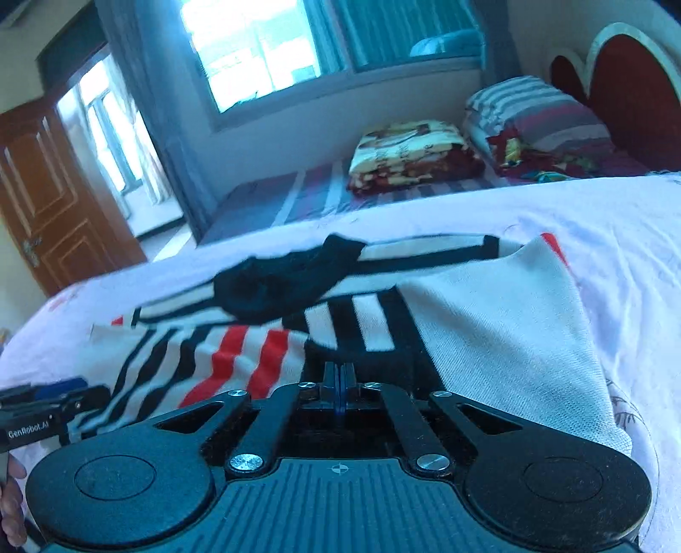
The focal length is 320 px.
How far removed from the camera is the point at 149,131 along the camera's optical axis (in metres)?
1.39

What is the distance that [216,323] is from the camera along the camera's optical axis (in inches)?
10.72

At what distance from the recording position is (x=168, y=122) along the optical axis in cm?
140.6

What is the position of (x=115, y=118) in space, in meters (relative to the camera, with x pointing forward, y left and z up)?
(2.701, 2.755, 2.180)

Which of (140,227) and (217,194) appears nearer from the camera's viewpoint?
(217,194)

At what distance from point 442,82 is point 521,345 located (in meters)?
1.73

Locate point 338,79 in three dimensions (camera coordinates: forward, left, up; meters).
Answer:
(1.420, 0.005, 1.160)

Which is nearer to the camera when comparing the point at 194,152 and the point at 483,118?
the point at 483,118

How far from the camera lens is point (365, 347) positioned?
0.21 meters

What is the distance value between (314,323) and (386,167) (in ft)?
3.19

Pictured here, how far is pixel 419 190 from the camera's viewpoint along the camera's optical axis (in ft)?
3.41

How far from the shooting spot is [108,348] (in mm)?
275

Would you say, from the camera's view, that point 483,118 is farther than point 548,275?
Yes

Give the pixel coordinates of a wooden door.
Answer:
(46, 191)

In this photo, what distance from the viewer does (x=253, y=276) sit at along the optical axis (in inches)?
12.40

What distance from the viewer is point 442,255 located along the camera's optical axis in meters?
0.25

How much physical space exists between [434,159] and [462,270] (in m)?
0.93

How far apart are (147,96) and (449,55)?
170.6 cm
